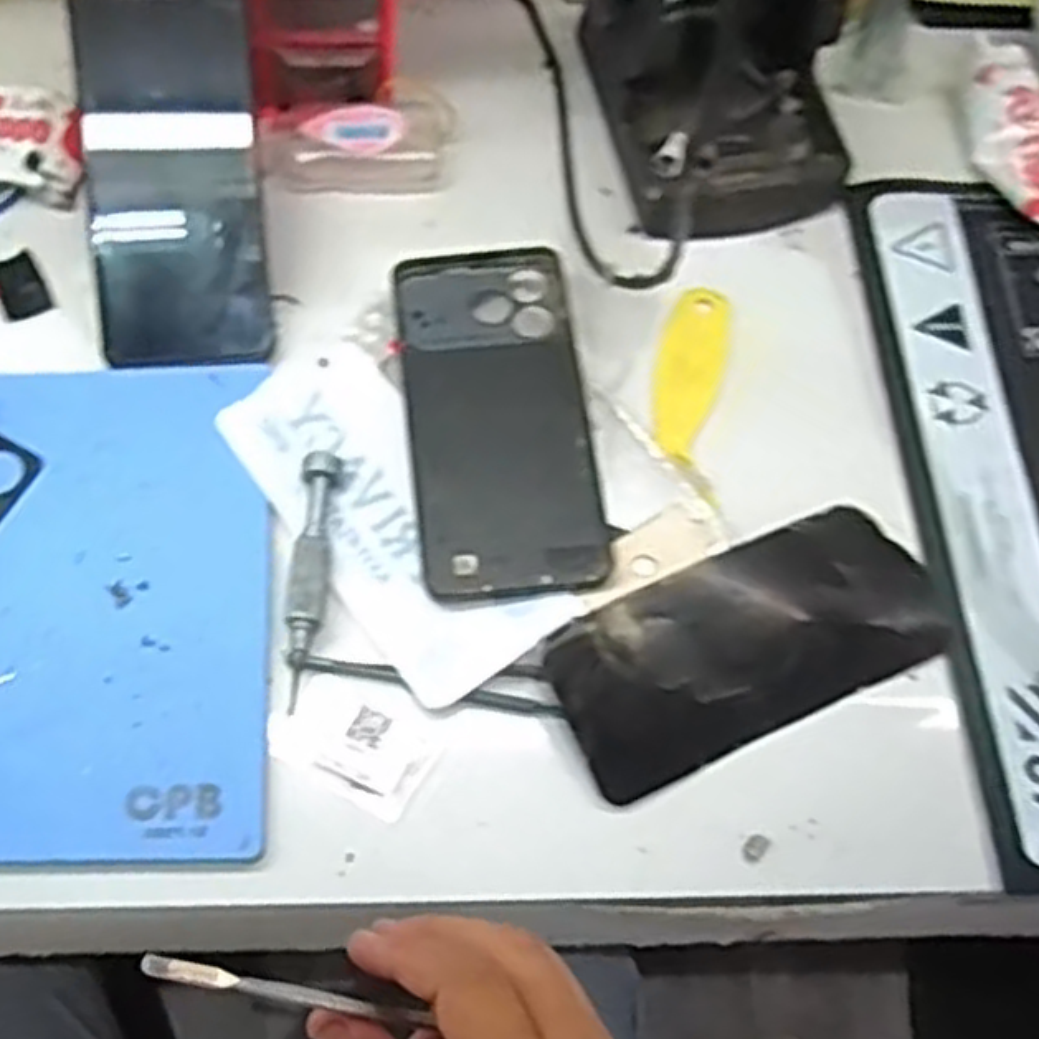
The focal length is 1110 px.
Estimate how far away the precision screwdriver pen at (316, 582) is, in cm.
45.0
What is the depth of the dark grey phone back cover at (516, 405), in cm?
47.8
